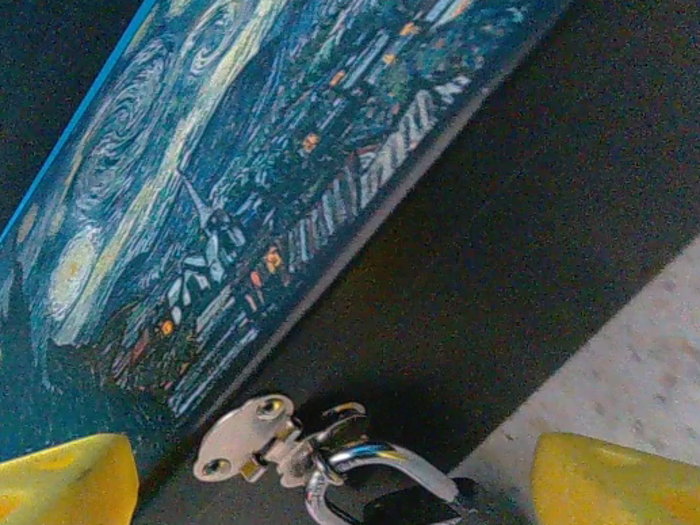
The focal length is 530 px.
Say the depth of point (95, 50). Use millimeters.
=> Around 600 millimeters.
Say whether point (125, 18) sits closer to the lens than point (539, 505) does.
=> No.
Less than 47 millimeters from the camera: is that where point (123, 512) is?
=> No.
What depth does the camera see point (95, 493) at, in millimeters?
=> Around 78 millimeters.
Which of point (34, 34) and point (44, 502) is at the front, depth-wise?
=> Point (44, 502).
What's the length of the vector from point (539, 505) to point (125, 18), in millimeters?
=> Around 668 millimeters.
